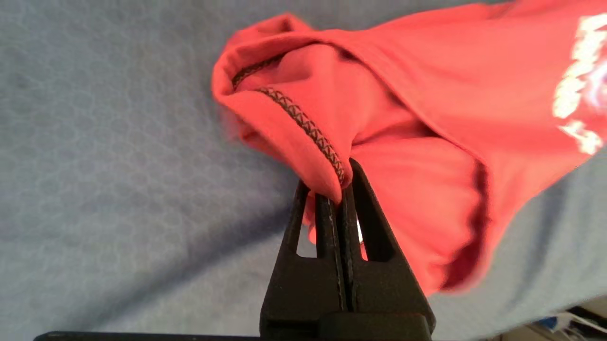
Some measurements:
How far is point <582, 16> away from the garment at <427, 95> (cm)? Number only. 11.9
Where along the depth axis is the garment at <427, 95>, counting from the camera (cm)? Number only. 15.4
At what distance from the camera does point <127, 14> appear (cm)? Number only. 12.3
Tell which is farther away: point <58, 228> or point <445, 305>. point <445, 305>
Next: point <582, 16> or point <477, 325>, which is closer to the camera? point <582, 16>
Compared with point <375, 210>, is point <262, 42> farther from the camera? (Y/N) Y
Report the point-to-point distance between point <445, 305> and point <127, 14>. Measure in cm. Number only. 27.0
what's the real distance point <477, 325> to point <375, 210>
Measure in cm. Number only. 24.8
